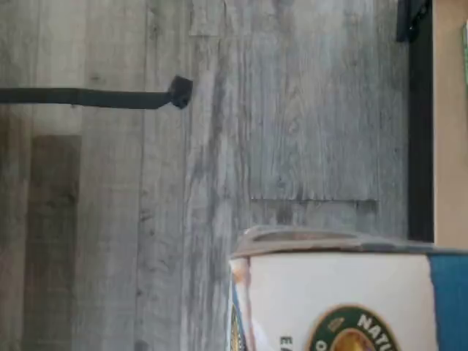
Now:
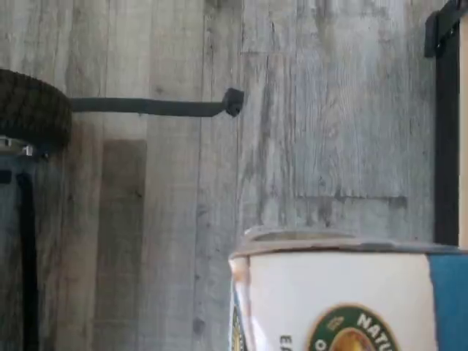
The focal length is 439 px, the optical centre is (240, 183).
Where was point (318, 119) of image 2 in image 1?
[276, 112]
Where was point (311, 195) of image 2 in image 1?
[268, 198]
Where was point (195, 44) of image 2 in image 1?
[138, 25]
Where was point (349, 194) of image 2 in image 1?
[312, 197]
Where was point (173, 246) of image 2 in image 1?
[111, 257]
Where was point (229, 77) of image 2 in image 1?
[176, 64]
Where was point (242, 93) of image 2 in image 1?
[190, 81]
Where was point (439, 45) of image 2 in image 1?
[411, 27]
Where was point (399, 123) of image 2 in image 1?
[367, 116]
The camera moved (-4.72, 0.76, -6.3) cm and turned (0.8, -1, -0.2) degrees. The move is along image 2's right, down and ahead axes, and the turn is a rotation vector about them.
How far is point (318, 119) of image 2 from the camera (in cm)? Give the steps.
In image 1: (276, 112)
Lens distortion: small
With the camera's turn undone = (276, 112) rotated by (-0.8, 1, 0.2) degrees = (284, 118)
Shift in x = 284 − 318 = -34 px
Pixels from centre = 284 − 240 = 44 px
Depth = (focal length × move right − pixels from centre × move ahead) ÷ shift = (439 × (-4.72) − 44 × (-6.3)) ÷ (-34) = (-2072.08 − (-277.2)) ÷ (-34) = -1794.88 ÷ (-34) = 52.8 cm
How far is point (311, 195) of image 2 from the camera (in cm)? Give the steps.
In image 1: (268, 198)
Lens distortion: small
With the camera's turn undone = (268, 198) rotated by (-0.8, 1, 0.2) degrees = (276, 204)
Shift in x = 276 − 311 = -35 px
Pixels from centre = 276 − 240 = 36 px
Depth = (focal length × move right − pixels from centre × move ahead) ÷ shift = (439 × (-4.72) − 36 × (-6.3)) ÷ (-35) = (-2072.08 − (-226.8)) ÷ (-35) = -1845.28 ÷ (-35) = 52.7 cm
